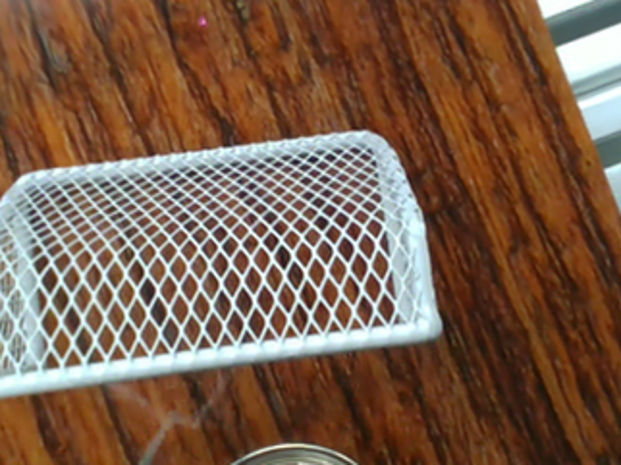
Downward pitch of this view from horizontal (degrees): 85
